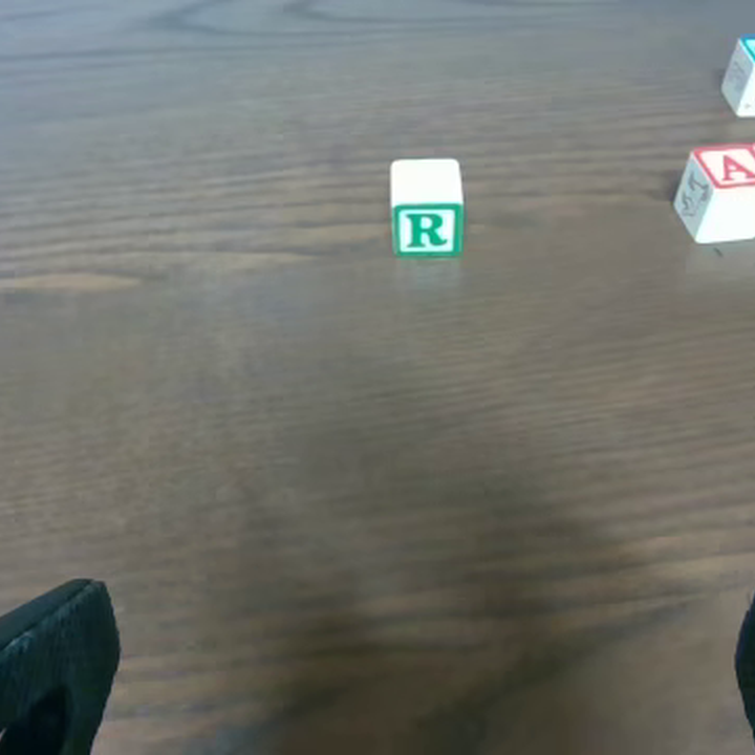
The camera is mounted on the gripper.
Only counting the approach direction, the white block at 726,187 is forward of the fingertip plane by 8.8 in.
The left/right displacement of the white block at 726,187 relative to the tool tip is 5.1 in to the right.
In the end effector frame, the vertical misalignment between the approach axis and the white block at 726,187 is 0.7 in up.
